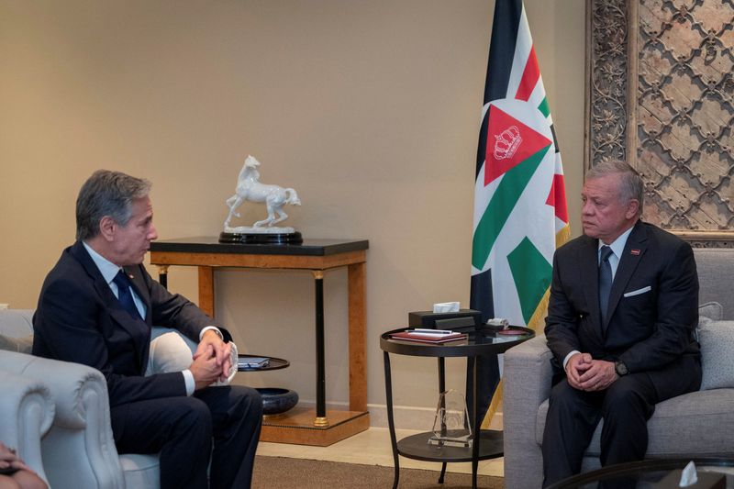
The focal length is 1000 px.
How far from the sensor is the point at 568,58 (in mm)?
4484

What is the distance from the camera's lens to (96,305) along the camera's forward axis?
286 centimetres

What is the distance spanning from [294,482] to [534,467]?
1.15 meters

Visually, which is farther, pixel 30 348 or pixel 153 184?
pixel 153 184

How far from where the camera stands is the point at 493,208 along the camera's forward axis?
14.2 ft

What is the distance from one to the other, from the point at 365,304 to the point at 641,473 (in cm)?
264

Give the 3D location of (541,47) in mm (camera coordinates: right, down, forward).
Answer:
(795, -898, 4539)

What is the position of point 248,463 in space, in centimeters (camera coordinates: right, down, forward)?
(-37, 68, 308)

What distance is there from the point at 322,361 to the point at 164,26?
199 cm

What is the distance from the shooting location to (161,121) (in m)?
5.30

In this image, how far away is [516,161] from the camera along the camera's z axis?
4281 mm

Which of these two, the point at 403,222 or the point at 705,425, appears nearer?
the point at 705,425

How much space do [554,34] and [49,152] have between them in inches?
113

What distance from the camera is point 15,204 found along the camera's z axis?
571cm

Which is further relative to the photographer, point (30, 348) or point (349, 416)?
point (349, 416)

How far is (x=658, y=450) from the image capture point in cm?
311

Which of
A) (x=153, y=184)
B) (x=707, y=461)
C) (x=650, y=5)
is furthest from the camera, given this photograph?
(x=153, y=184)

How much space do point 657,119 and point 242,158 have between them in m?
2.07

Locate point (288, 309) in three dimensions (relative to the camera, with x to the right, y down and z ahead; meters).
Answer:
(-0.40, 0.33, 5.11)

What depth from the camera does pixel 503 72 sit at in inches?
170

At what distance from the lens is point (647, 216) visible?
171 inches

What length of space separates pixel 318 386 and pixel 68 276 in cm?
199

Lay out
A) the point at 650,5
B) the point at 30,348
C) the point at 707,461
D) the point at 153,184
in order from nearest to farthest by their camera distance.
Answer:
the point at 707,461
the point at 30,348
the point at 650,5
the point at 153,184
